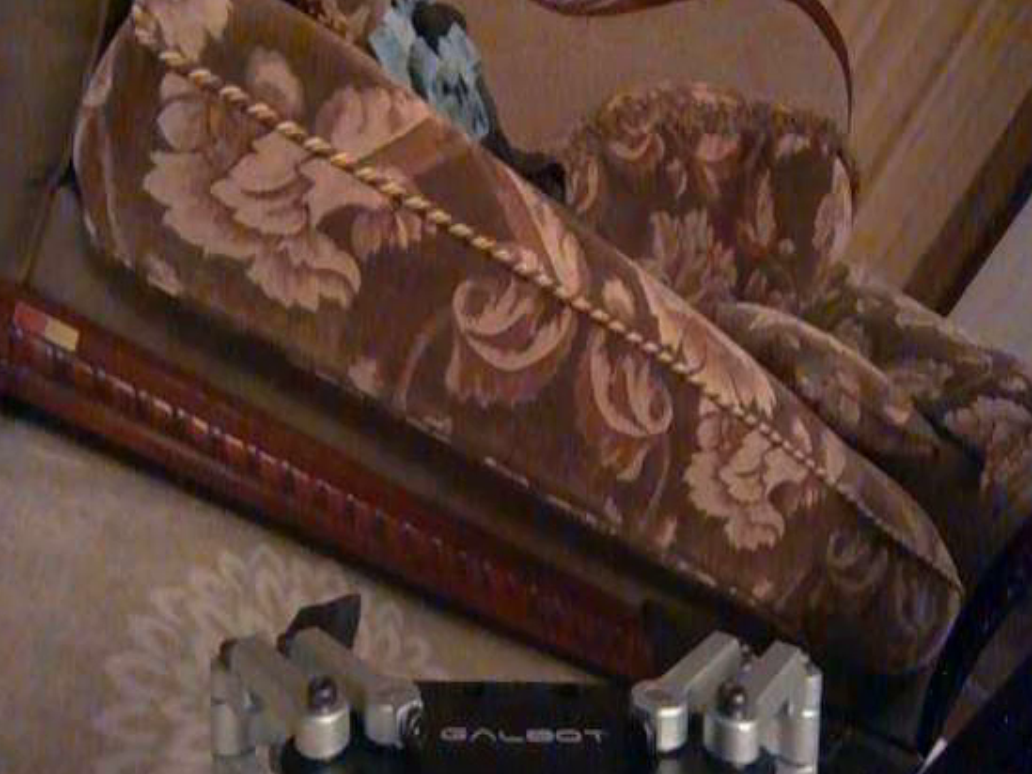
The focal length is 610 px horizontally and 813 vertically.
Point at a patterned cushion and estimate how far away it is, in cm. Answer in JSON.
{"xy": [264, 177], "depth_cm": 52.5}
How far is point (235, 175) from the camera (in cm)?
51.8
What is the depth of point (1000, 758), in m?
0.545
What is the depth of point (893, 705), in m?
1.138
